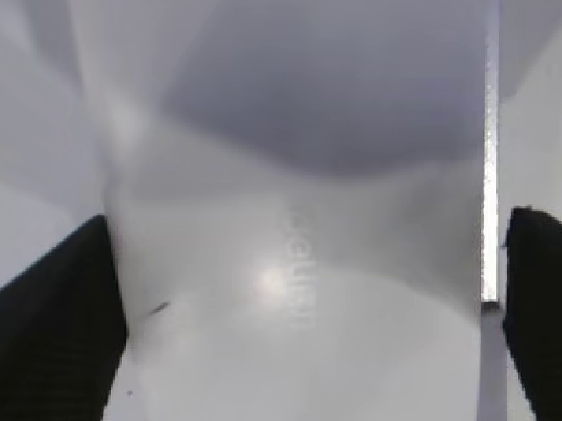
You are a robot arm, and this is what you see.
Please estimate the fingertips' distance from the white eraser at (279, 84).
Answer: 1.4 inches
